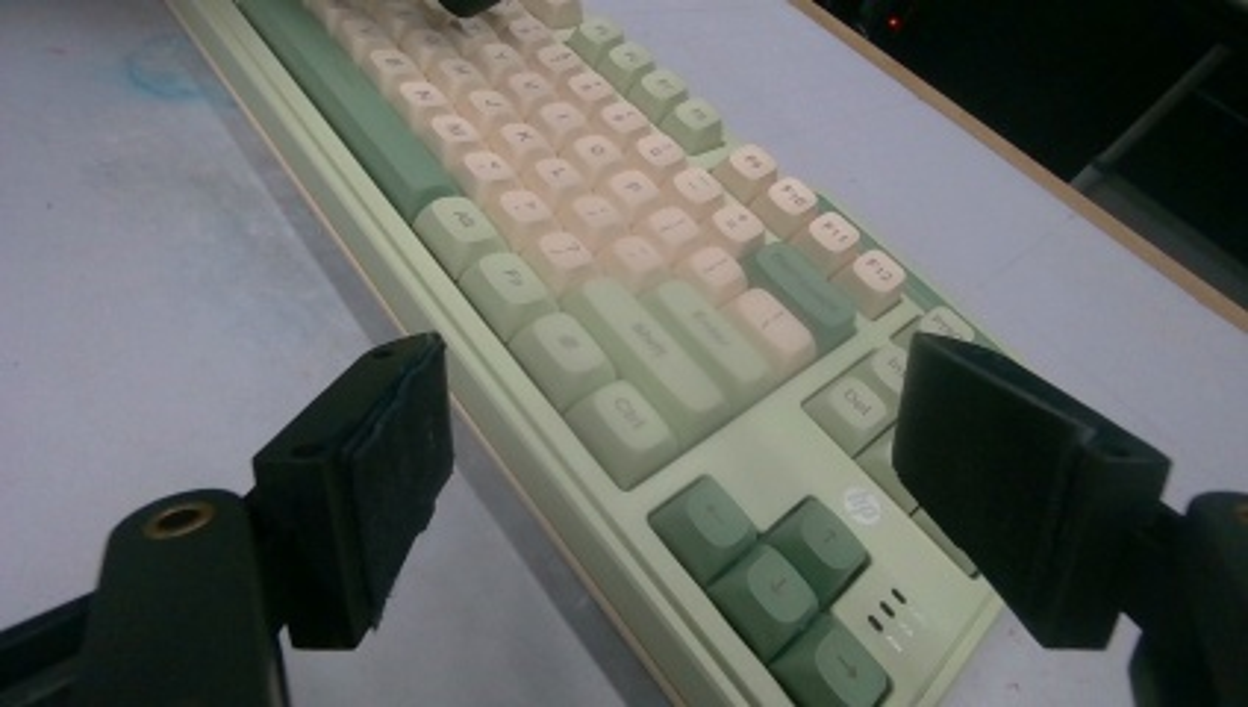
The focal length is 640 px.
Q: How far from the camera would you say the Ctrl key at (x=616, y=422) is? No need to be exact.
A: roughly 14 centimetres
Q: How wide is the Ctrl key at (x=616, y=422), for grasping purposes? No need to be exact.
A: roughly 2 centimetres
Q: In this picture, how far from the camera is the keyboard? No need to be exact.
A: roughly 17 centimetres
